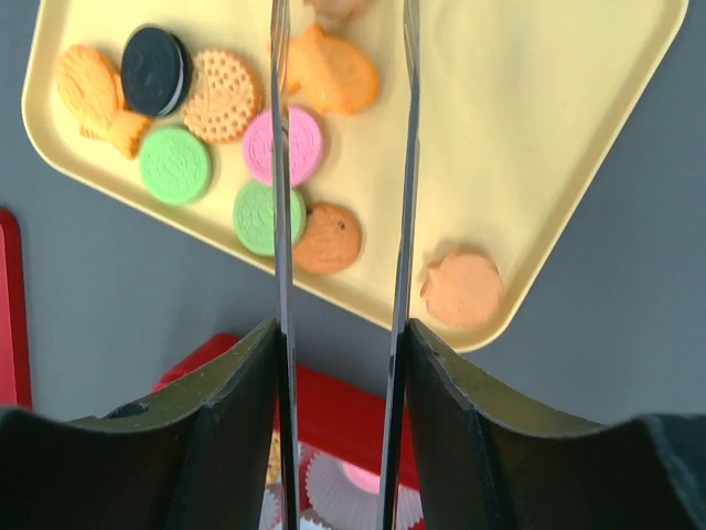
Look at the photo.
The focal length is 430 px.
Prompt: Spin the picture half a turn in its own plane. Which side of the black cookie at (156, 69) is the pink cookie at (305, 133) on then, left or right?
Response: left

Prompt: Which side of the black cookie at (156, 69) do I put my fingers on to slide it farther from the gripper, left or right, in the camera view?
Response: right

